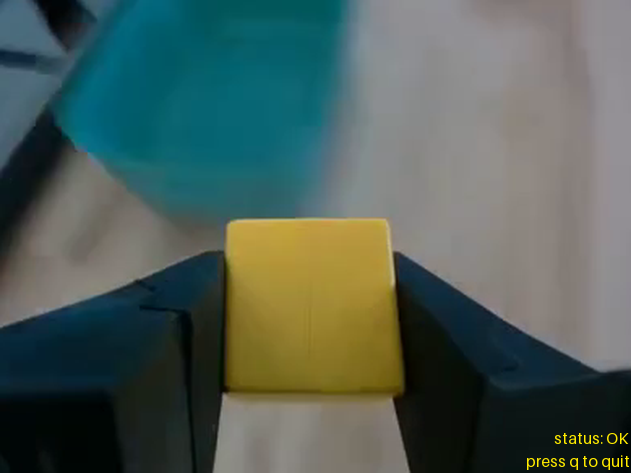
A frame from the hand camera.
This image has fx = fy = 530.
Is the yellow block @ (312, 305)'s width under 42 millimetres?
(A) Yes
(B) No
(A) Yes

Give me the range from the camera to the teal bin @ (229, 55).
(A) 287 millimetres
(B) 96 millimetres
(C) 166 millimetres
(A) 287 millimetres

